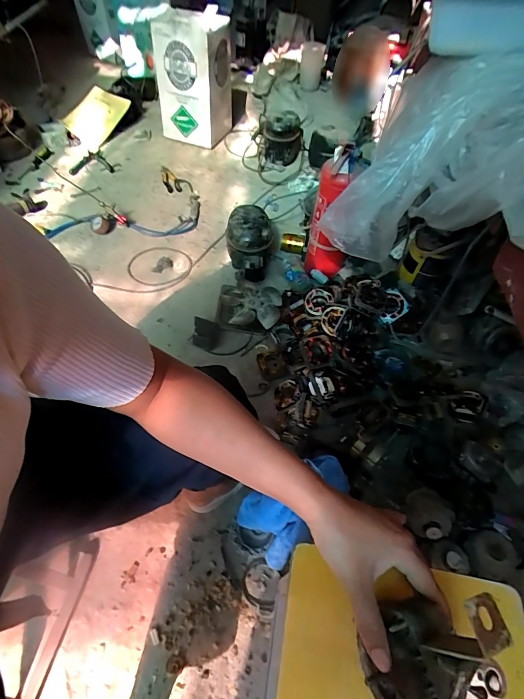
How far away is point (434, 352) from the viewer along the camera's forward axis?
1098mm

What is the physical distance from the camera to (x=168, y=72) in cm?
137.5

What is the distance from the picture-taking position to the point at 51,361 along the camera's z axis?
0.25 metres

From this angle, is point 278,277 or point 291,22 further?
point 291,22

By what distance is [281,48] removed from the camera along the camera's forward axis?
1860mm

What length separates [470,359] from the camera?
1077 mm

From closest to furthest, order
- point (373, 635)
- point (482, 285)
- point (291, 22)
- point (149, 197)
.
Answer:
point (373, 635), point (482, 285), point (149, 197), point (291, 22)

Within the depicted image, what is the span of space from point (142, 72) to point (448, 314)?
176.9cm

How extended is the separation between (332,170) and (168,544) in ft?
3.23

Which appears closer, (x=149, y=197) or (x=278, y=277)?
(x=278, y=277)

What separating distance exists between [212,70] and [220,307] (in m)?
0.96

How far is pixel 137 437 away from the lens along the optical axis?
0.43 metres

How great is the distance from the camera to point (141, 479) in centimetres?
45.2

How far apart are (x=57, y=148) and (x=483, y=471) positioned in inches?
72.75

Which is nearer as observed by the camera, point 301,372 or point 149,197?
point 301,372

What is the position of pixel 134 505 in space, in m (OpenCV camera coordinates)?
(-0.162, 0.197, 0.462)

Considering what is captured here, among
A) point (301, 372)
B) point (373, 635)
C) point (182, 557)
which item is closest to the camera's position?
point (373, 635)

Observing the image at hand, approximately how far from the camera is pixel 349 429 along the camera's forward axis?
88.8 centimetres

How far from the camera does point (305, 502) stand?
332mm

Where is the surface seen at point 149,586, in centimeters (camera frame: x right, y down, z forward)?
(-22.5, 47.2, 73.0)

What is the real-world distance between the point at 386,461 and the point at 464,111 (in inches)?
28.36

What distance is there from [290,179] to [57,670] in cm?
160.3

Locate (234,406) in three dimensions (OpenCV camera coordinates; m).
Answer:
(-0.028, 0.058, 0.378)
